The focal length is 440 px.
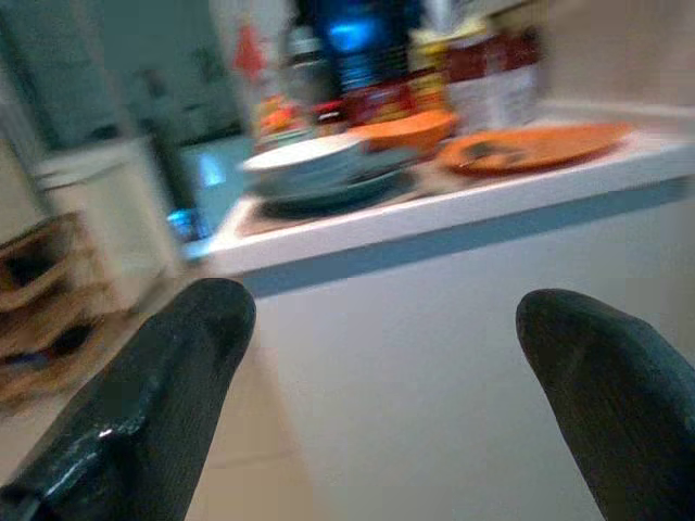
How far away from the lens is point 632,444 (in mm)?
66

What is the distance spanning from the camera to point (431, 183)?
56.1 cm

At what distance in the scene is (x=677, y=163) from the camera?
0.503 meters

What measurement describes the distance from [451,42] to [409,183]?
45.4 cm

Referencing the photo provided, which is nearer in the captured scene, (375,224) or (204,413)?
(204,413)

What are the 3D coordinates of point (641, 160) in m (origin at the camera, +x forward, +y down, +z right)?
(0.499, -0.113, 0.327)

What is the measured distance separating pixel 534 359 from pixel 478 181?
1.527 ft

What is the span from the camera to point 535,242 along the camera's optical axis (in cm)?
55.0

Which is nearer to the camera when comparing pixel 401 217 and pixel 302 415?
pixel 401 217

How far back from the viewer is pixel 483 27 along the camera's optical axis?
3.119ft

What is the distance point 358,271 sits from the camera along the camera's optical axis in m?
0.558

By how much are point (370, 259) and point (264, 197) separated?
0.163 meters

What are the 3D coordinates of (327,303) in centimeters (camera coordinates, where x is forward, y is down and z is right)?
(57.6, 5.7, -3.3)

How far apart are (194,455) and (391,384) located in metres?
0.588

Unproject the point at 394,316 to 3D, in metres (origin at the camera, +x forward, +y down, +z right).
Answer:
(0.587, 0.075, 0.056)

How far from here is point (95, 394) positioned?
6.2 cm

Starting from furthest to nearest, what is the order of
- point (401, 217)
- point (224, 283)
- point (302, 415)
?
point (302, 415)
point (401, 217)
point (224, 283)

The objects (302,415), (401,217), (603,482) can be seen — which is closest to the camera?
(603,482)

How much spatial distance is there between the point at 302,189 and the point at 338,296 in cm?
14.4

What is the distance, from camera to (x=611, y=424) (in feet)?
0.234

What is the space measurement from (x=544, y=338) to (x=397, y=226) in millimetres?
435

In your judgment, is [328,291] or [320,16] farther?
[320,16]

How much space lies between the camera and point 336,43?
0.937 m
